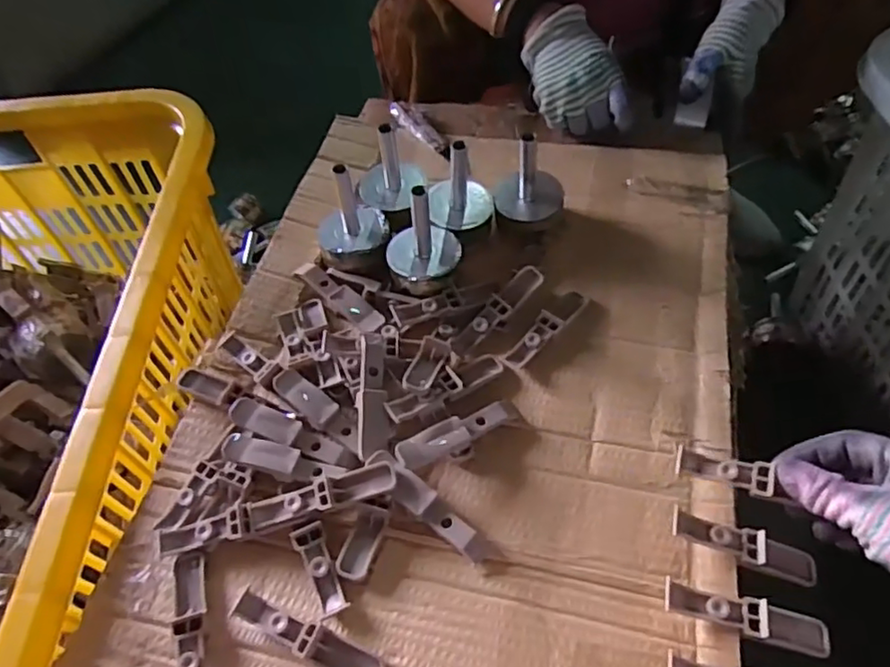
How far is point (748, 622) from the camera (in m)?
0.36
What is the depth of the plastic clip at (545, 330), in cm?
50.4
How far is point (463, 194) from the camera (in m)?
0.50
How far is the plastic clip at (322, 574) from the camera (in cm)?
39.5
